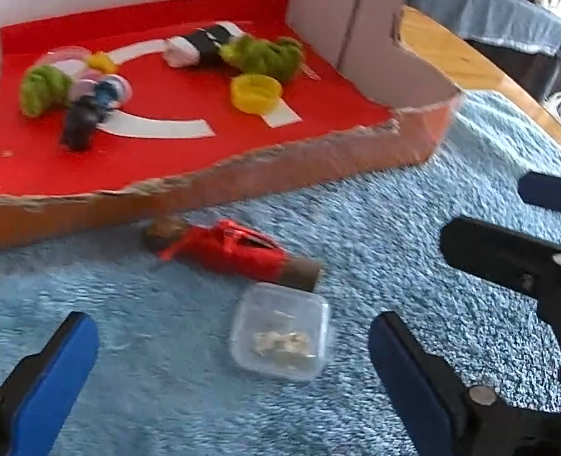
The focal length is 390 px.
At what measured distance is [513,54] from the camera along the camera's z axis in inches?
48.04

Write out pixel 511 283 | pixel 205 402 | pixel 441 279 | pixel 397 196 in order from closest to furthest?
1. pixel 511 283
2. pixel 205 402
3. pixel 441 279
4. pixel 397 196

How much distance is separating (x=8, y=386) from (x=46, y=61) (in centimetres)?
24.0

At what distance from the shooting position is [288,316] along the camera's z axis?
147 millimetres

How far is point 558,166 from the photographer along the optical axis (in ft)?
0.948

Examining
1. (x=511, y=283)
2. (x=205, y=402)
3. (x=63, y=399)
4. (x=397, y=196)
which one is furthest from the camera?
(x=397, y=196)

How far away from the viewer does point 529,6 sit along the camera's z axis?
964 millimetres

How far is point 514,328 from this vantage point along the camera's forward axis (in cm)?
16.9

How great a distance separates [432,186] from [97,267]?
7.49 inches

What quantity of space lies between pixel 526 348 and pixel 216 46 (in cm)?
26.9

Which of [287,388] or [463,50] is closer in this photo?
[287,388]

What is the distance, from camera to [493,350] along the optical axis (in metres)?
0.160

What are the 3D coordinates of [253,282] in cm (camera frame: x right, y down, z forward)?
(-1.1, 2.3, 15.9)

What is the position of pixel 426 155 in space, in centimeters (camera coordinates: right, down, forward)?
(9.2, -4.4, 22.4)

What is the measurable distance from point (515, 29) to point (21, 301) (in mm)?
1449

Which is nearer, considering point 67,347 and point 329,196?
point 67,347

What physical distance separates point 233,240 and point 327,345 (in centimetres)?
5.7

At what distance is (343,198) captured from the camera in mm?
200

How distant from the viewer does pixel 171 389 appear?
0.409 ft

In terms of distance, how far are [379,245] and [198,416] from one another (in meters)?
0.115

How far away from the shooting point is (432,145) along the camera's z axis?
0.709 feet

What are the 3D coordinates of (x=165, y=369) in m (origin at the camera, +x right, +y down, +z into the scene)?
(-0.041, 0.052, 0.129)

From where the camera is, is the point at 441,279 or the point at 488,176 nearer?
the point at 441,279
